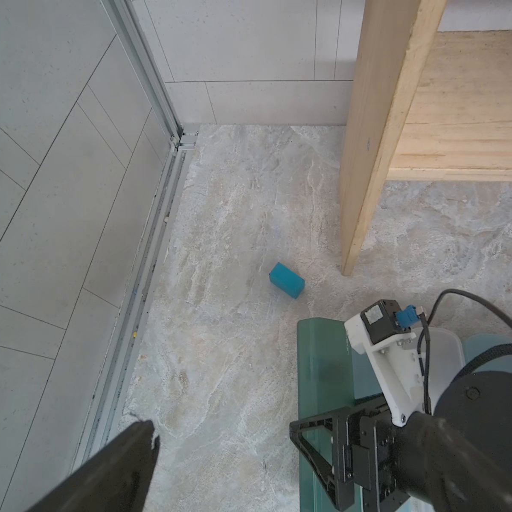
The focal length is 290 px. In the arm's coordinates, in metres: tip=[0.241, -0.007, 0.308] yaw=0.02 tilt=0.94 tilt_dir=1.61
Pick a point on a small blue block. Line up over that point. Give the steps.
Small blue block: at (285, 278)
Where the gripper would land: (295, 427)
Gap right in the image ~ -0.013 m
Gap up in the image ~ 0.182 m
Image right, in the arm's axes = (cos(yaw), sin(yaw)) = (cos(0.02), sin(0.02)) = (1.000, 0.020)
Image up, in the arm's axes = (-sin(yaw), cos(yaw)) = (-0.020, 1.000)
Move = gap right * image right + gap up * image up = -0.013 * (1.000, 0.020) + 0.182 * (-0.020, 1.000) = (-0.017, 0.182) m
Target = tip + move = (0.241, -0.007) + (-0.017, 0.182) = (0.224, 0.175) m
Distance to move = sqrt((-0.017)**2 + 0.182**2) = 0.183 m
Lined up to begin with (within 0.02 m)? 0.183 >= 0.02, so no
